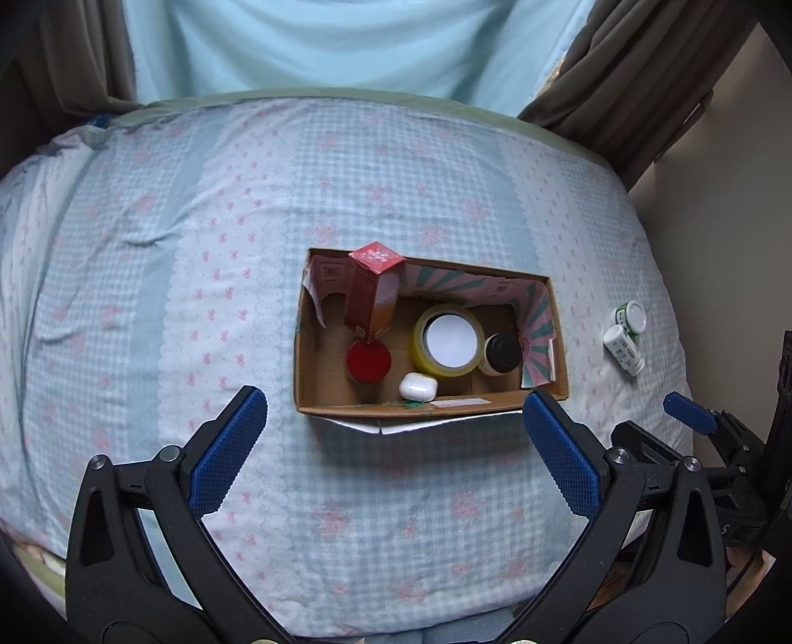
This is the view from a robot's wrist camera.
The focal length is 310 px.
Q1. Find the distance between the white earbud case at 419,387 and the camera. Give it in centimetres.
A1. 34.0 centimetres from the camera.

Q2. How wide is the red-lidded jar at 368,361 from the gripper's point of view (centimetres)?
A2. About 5.4 centimetres across.

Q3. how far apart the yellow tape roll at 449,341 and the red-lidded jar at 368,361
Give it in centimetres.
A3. It comes to 10.6 centimetres.

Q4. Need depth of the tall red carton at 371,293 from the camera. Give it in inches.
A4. 11.7 inches.

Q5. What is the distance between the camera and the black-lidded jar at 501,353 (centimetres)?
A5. About 37.6 centimetres from the camera.

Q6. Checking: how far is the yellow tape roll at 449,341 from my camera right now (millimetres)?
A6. Looks like 377 millimetres.

